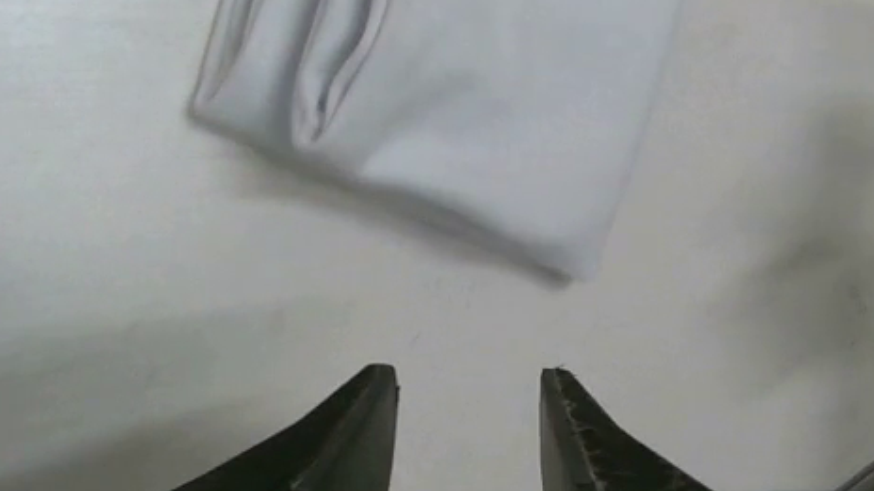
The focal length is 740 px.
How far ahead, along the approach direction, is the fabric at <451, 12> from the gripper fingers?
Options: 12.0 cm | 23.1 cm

12.0 cm

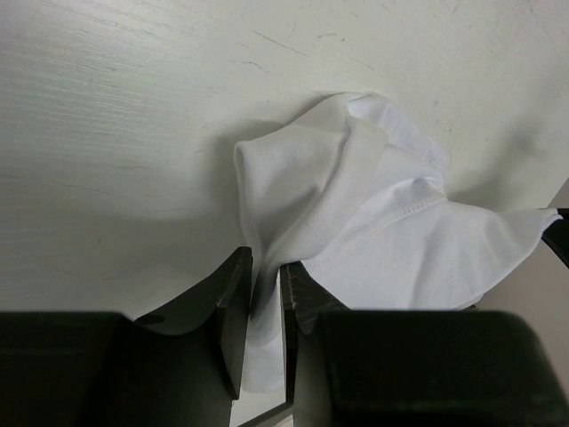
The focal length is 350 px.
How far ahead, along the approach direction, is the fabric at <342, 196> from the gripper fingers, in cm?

2.7 cm

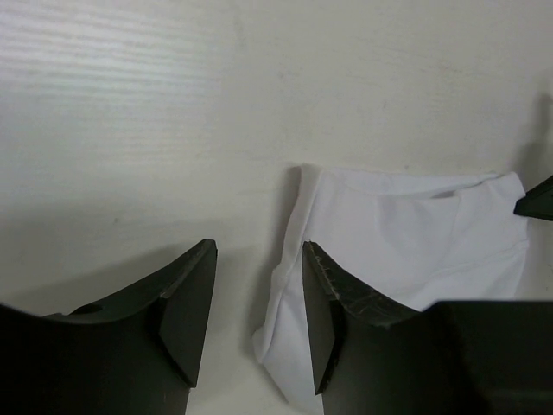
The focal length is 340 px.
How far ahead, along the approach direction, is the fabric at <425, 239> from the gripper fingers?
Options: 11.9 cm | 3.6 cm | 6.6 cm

6.6 cm

